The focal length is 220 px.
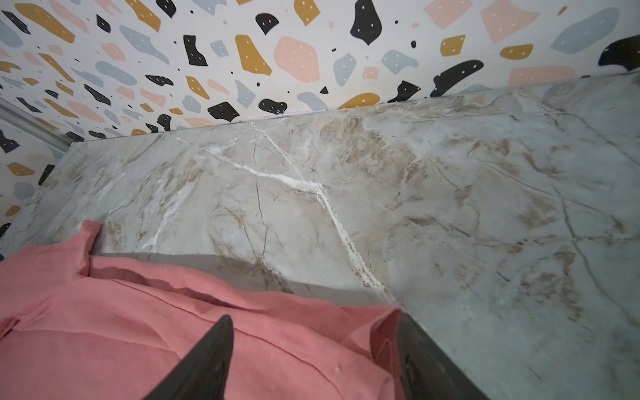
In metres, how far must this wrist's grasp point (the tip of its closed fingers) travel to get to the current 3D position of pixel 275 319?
0.106

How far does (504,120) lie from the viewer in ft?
0.717

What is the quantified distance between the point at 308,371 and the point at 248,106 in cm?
34.5

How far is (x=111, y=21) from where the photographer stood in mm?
289

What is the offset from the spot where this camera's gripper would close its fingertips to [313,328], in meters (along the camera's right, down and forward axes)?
(-0.001, 0.048, 0.086)

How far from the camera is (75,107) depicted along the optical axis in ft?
1.519

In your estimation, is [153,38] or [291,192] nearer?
[291,192]

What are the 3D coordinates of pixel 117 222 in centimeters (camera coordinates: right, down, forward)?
(-31.3, 3.7, 35.5)

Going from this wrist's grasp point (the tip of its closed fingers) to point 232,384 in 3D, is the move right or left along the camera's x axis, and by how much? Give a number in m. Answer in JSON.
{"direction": "left", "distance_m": 0.066}

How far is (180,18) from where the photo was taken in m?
0.270

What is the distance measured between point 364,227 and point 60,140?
2.606 feet

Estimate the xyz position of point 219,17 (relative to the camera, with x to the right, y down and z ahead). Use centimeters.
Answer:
(-11.1, -19.5, 26.0)

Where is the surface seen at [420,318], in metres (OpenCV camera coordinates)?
(0.080, 0.086, 0.172)

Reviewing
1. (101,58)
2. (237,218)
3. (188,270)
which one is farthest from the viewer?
(101,58)

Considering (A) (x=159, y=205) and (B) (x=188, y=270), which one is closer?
(B) (x=188, y=270)

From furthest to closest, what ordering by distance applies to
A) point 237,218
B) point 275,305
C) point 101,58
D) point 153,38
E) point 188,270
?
point 101,58 > point 153,38 > point 237,218 > point 188,270 > point 275,305

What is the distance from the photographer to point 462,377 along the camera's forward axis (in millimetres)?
63

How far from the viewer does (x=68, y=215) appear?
0.415 m

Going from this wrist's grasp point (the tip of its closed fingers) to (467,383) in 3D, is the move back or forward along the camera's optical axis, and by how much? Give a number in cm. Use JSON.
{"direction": "back", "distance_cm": 3.4}

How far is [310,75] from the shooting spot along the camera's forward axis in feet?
0.979

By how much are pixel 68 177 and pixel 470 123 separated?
741 millimetres

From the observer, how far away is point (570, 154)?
187mm

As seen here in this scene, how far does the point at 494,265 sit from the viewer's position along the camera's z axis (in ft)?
0.560

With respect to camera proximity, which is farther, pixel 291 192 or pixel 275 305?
pixel 291 192

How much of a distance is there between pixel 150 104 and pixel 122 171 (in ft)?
0.422

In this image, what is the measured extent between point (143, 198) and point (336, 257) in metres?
0.332

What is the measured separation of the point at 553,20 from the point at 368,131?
0.178 m
